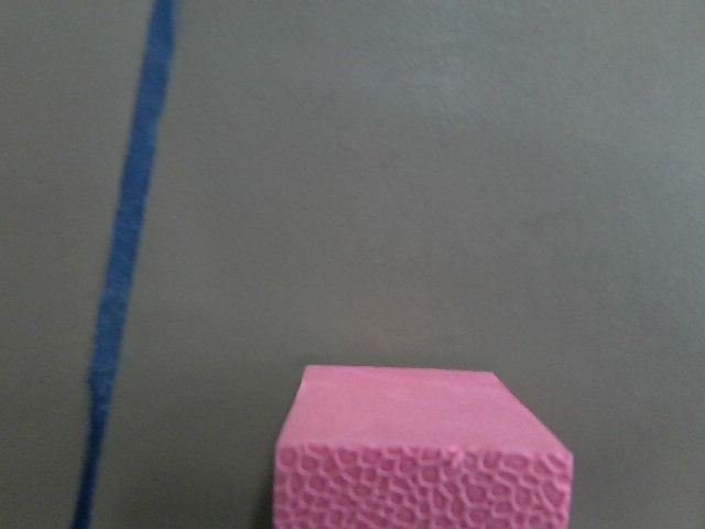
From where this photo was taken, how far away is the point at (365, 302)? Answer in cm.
17.6 centimeters.
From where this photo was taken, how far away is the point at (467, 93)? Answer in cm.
17.2 centimeters.
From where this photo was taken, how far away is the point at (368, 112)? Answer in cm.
17.3 centimeters.
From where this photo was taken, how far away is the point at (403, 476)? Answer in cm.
10.9 centimeters.
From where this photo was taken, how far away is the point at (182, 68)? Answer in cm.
17.2 centimeters.
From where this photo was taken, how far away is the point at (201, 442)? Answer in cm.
17.8 centimeters.
